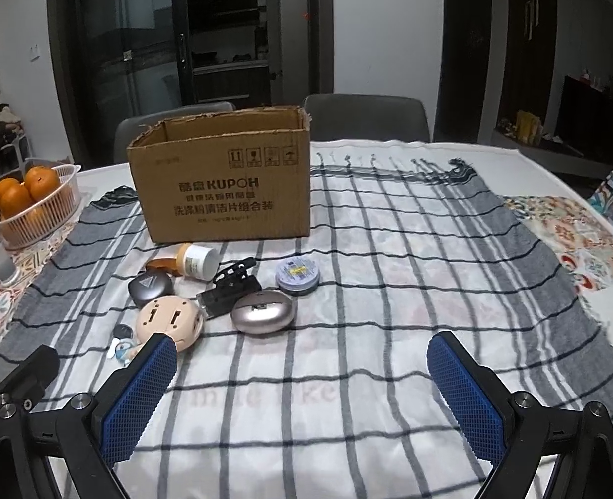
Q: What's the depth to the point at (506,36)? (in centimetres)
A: Roughly 173.8 centimetres.
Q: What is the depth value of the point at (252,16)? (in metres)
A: 2.679 metres or so.
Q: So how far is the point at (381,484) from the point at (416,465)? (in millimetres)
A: They're about 32 millimetres apart.
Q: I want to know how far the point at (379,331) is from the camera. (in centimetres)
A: I'd say 29.6 centimetres.
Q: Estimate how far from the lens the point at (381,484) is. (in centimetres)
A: Close to 17.7 centimetres.
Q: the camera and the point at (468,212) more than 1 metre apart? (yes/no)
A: No.
